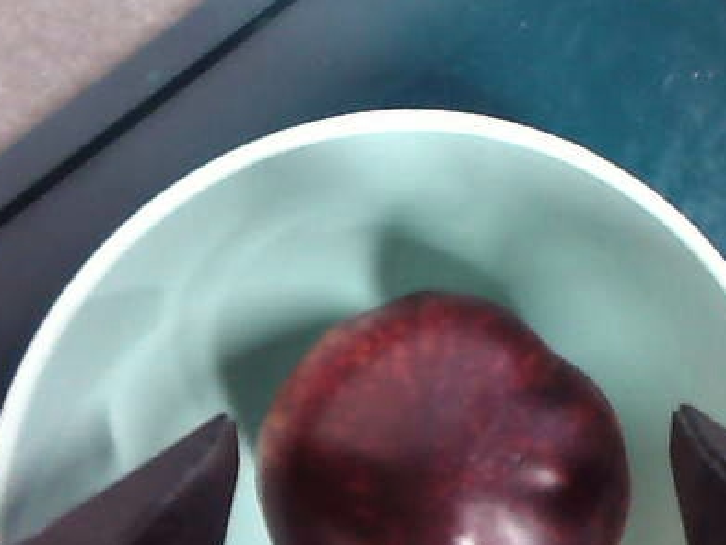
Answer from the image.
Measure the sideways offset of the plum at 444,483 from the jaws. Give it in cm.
left: 0.3 centimetres

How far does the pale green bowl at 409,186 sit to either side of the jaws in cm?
left: 1.0 centimetres

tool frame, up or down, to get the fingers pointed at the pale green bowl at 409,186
up

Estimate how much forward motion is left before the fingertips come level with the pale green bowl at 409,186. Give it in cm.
about 4.1 centimetres

